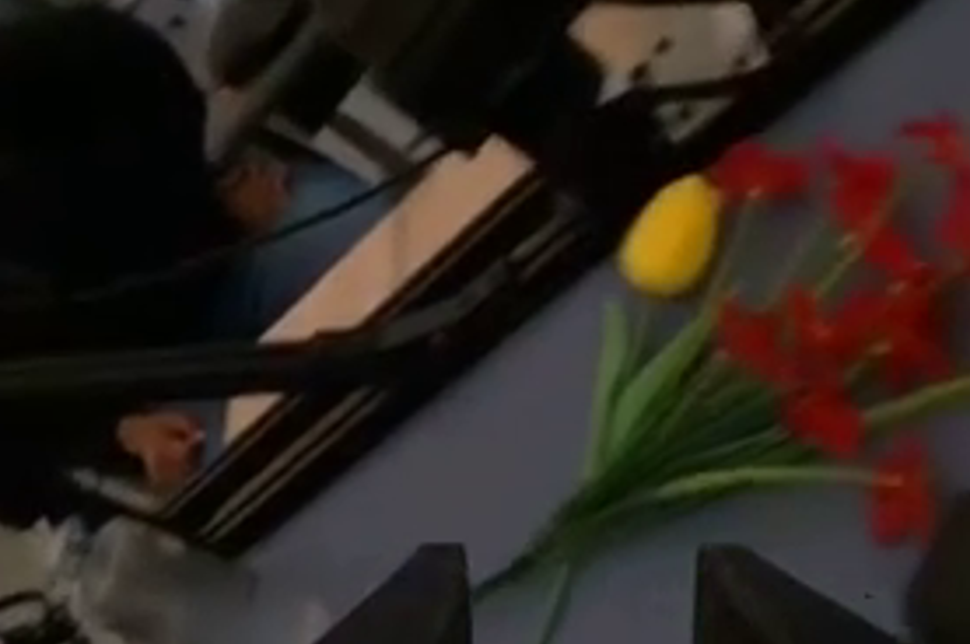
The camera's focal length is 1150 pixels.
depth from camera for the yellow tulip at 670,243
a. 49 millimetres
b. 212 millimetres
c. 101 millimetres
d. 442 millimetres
d
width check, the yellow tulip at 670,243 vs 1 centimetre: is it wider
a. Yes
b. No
a
